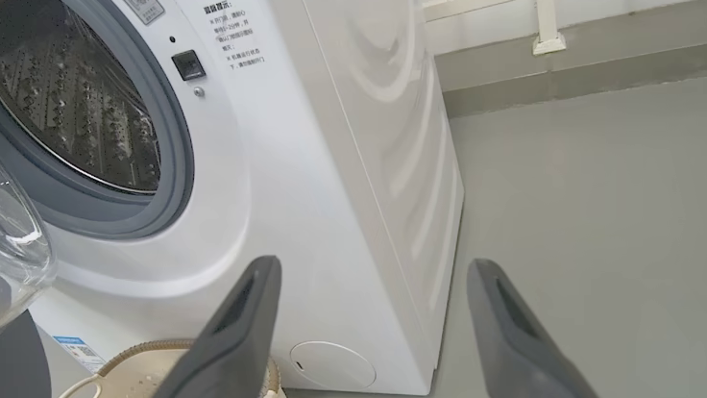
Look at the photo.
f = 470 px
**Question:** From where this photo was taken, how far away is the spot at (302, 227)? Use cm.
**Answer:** 42.7 centimetres.

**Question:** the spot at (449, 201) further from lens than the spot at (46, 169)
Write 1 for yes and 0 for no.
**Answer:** 1

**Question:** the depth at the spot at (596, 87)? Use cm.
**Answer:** 98.3 centimetres.

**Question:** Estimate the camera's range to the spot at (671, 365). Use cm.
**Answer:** 50.6 centimetres.

